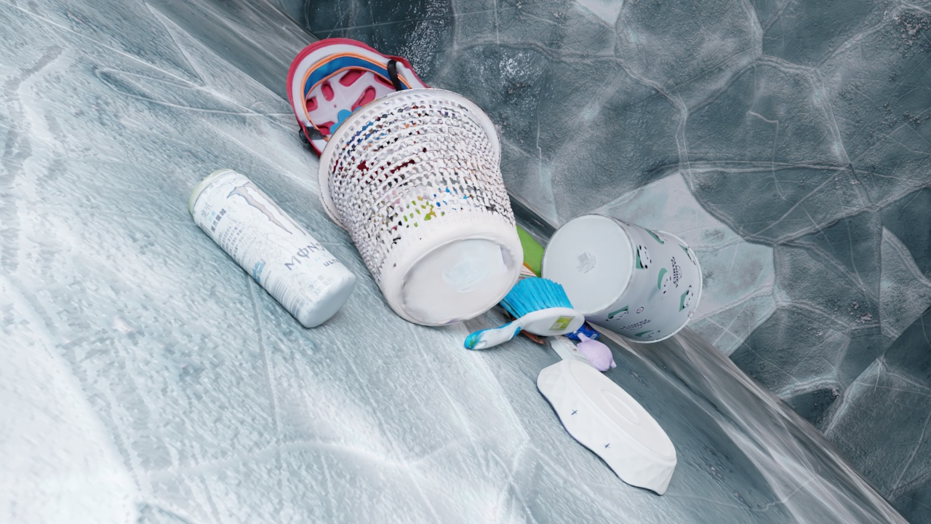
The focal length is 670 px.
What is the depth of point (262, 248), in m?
0.53
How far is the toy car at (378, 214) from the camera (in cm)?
95.0
